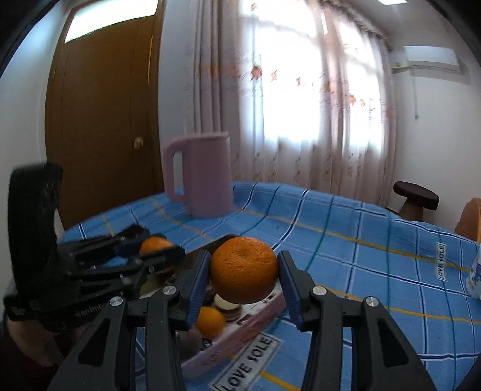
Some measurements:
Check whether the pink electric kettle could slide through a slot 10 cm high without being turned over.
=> No
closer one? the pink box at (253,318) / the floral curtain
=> The pink box
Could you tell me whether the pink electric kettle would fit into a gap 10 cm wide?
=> No
